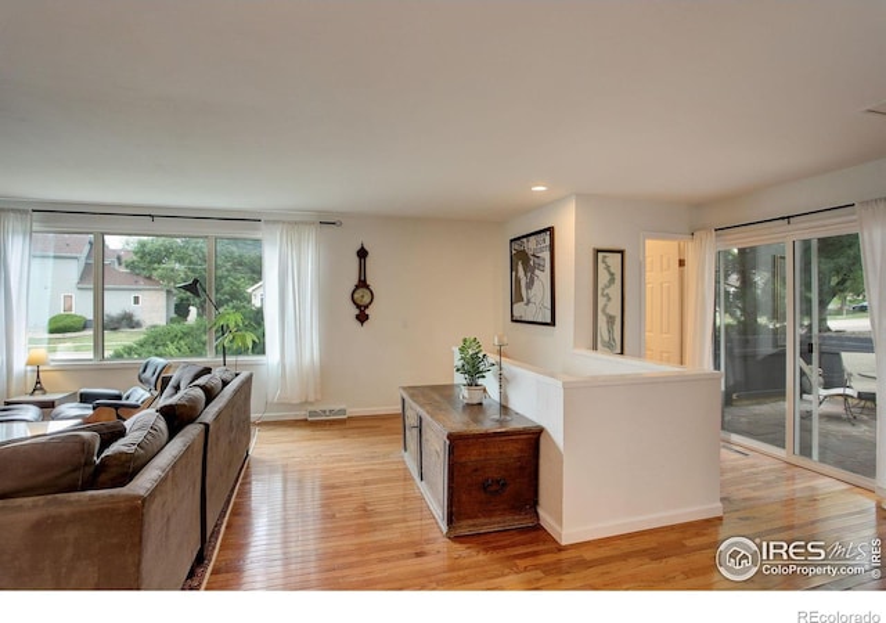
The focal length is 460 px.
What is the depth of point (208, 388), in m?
3.152
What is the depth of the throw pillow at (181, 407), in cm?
241.9
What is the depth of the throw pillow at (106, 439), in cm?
199.3
